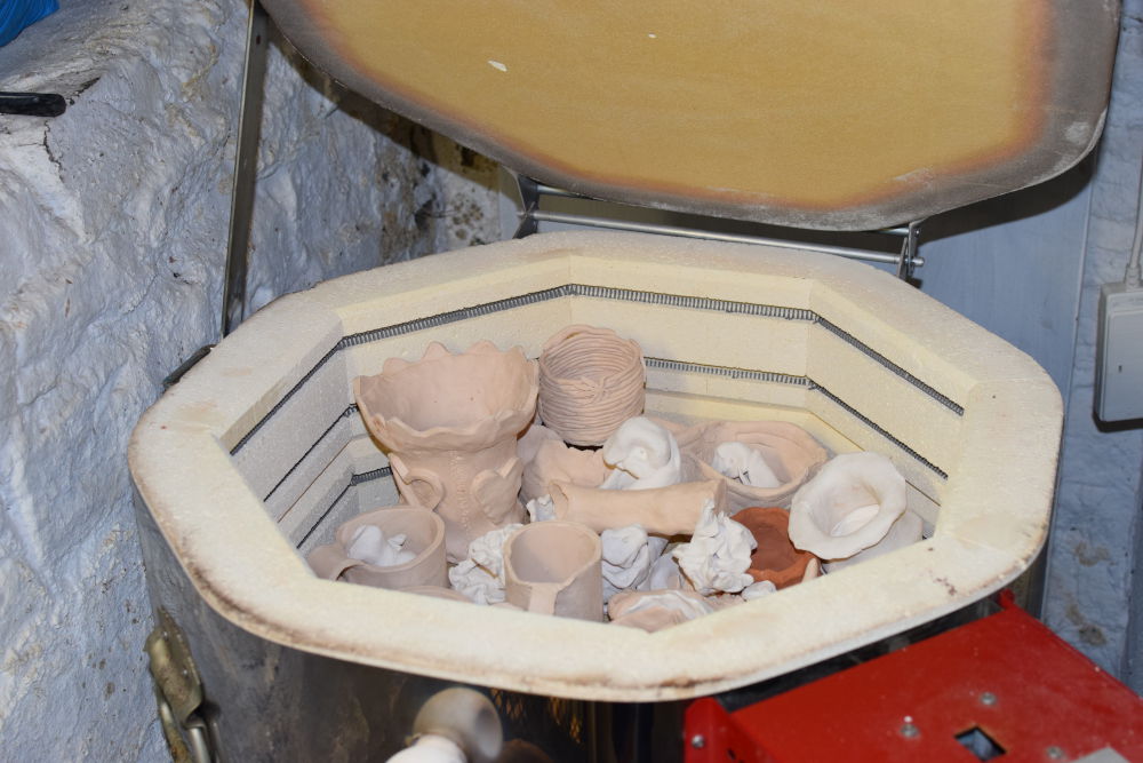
distant one of the white ceramic piece at pixel (x=847, y=506), the kiln hinge at pixel (x=639, y=227) ... kiln hinge
real distance the white ceramic piece at pixel (x=847, y=506) to the small clay cup at pixel (x=396, y=573) (m) ... 0.34
the metal rod at pixel (x=720, y=237) z distance from camera (m) ... 1.63
deeper object, the point at (x=957, y=649) vs the point at (x=823, y=129) ... point at (x=823, y=129)
the small clay cup at pixel (x=396, y=573) z distance from camera (m) ... 1.36
depth reading for the point at (x=774, y=348) (m) ... 1.55
